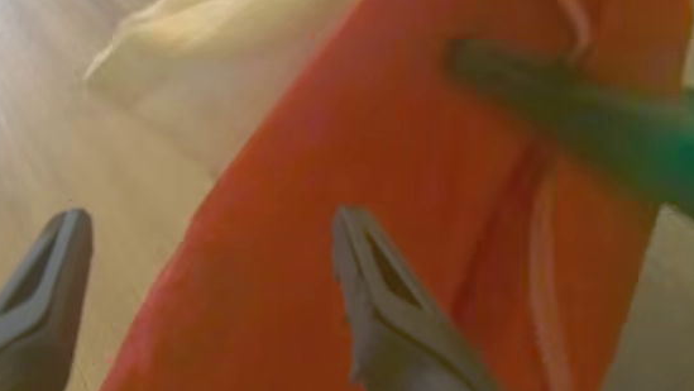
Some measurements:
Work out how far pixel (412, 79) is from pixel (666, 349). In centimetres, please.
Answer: 39.5 centimetres
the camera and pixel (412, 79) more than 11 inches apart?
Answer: no
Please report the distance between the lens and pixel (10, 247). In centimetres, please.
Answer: 77.8 centimetres
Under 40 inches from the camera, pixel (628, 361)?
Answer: yes
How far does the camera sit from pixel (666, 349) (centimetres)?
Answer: 47.5 centimetres
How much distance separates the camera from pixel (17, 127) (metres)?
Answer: 0.990 metres
